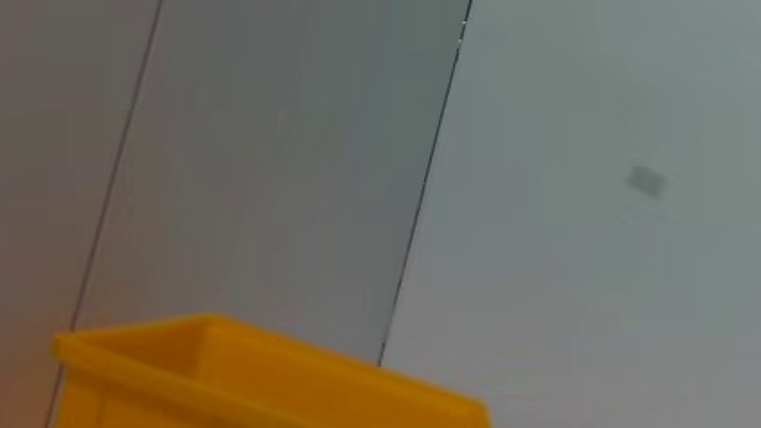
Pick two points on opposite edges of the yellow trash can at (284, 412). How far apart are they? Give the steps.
Real size ≈ 21.9 cm
Edge pixels: (58, 412), (486, 412)
Size in pixels = 486 - 58 = 428 px
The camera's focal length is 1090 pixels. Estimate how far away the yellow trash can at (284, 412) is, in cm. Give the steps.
Depth = focal length · real size / size in pixels = 1090 · 21.9 / 428 = 55.8 cm
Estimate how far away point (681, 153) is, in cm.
93.4
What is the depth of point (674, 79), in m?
0.945
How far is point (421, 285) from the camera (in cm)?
99.0
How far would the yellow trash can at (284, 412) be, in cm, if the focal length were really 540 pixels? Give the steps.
Depth = focal length · real size / size in pixels = 540 · 21.9 / 428 = 27.6 cm
